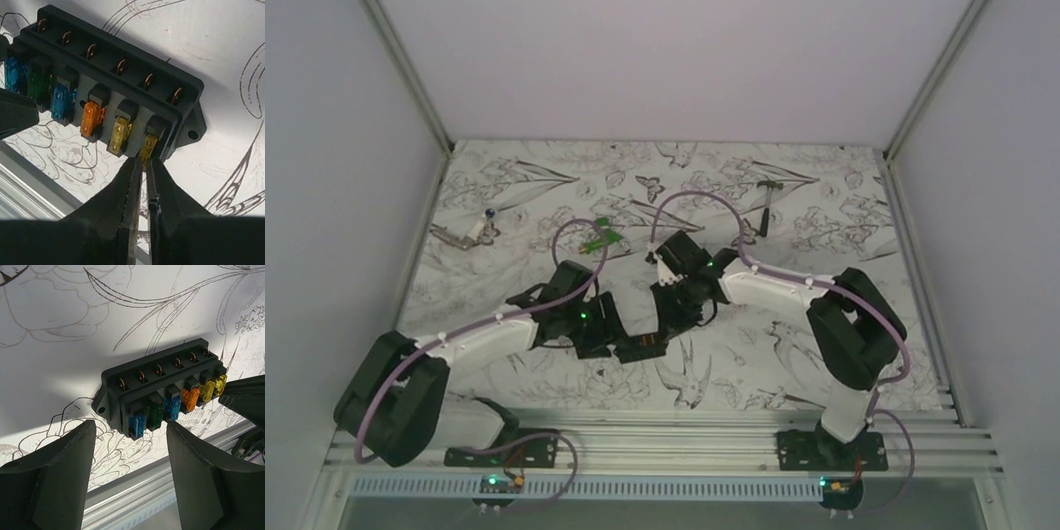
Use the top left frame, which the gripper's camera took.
By how much, and which way, is the mounting ear at <194, 130> off to the side of the gripper in cm? Just the number. Positive means right.
2.9
Would a 0.9 cm advance of the TCP along its approach vector fall short of the mounting ear at <194, 130>? Return a boolean.
true
